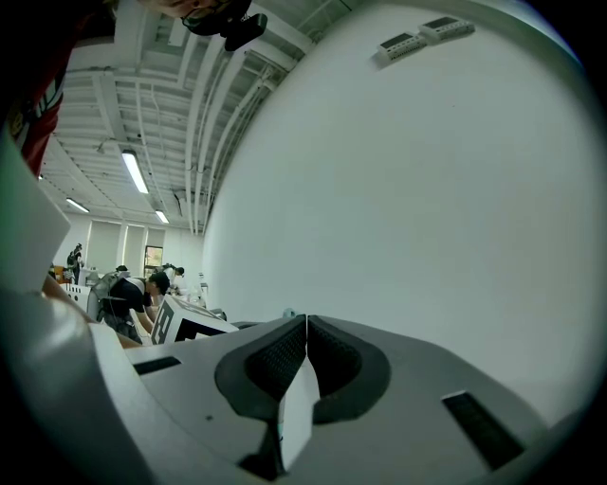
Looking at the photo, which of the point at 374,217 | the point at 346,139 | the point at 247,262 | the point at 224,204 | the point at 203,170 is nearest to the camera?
the point at 374,217

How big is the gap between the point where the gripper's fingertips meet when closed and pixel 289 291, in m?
0.178

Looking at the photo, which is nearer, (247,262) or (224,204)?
(247,262)

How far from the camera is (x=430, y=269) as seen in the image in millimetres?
112

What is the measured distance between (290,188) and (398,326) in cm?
32.7

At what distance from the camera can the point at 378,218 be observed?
0.160m

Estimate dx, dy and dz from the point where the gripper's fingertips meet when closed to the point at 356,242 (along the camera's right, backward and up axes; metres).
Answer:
(0.072, -0.075, 0.055)

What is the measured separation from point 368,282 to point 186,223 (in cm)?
592.5

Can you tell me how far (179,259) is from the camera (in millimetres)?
4187

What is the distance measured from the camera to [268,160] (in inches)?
18.71

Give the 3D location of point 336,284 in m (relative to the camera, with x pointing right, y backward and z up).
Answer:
(0.042, -0.196, -0.058)

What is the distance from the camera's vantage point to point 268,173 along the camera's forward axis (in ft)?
1.486

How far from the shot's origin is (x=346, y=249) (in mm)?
190

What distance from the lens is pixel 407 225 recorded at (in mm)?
134

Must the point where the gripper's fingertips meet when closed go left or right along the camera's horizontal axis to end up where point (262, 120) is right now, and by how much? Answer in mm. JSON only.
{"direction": "left", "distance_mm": 273}

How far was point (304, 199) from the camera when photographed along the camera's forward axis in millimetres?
277

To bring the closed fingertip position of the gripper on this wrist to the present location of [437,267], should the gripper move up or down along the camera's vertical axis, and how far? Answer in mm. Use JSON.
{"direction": "up", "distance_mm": 30}

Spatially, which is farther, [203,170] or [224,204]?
[203,170]

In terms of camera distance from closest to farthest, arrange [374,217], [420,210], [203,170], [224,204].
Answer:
[420,210] → [374,217] → [224,204] → [203,170]

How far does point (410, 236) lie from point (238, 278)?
615 mm

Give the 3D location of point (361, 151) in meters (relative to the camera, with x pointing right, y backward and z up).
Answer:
(0.083, -0.185, 0.139)

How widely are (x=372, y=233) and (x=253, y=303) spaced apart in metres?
0.406

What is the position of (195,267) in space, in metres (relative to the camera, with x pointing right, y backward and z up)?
(-3.969, -4.375, -0.875)

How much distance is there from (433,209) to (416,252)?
47 millimetres

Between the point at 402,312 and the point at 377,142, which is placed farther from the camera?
the point at 377,142

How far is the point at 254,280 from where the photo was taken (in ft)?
1.395

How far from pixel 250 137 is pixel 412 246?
47.40 inches
